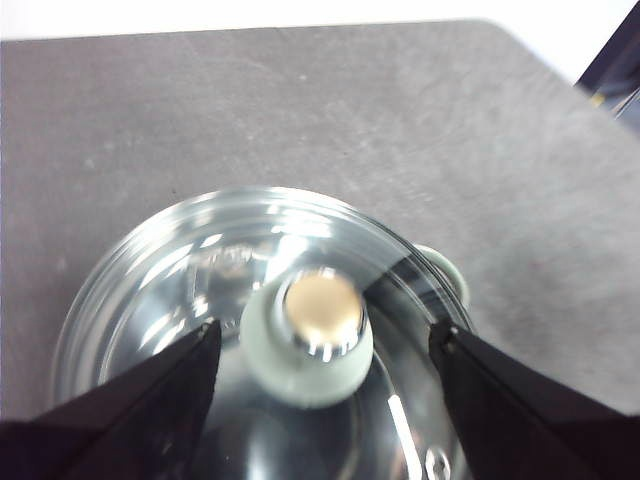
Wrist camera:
Input: Estimate the left/right move needed to align the gripper with the lid. Give it in centimeters.
Output: Right 0.9 cm.
Input: How much does the wrist need to advance for the fingertips to be even with the lid?
A: 15.4 cm
B: 8.5 cm
Output: B
